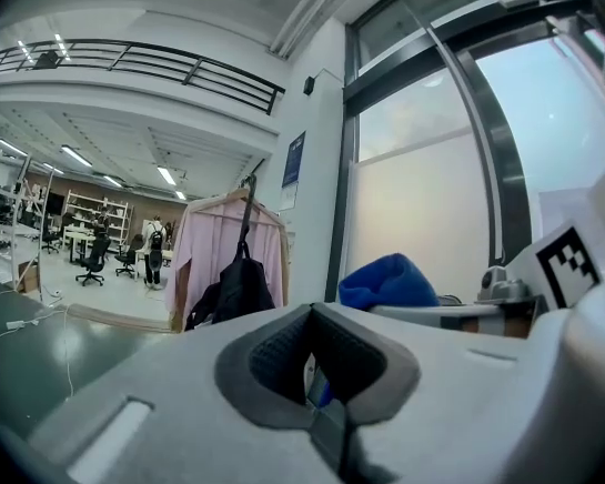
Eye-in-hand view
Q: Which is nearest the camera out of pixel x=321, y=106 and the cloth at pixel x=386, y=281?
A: the cloth at pixel x=386, y=281
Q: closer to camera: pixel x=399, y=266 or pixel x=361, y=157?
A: pixel x=399, y=266
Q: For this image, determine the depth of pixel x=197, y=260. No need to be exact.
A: 677 mm
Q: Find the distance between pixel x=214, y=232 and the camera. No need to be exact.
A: 716 mm
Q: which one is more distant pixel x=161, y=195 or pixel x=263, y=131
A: pixel x=161, y=195
